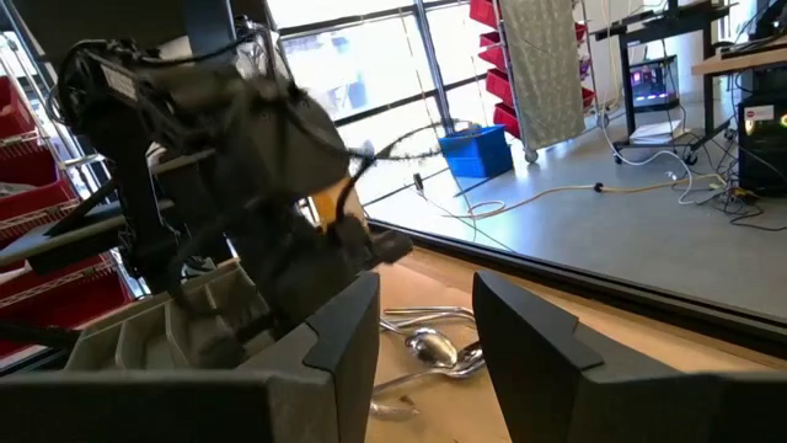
the spoon at (427, 343) depth from viewpoint (cm) ... 40.1
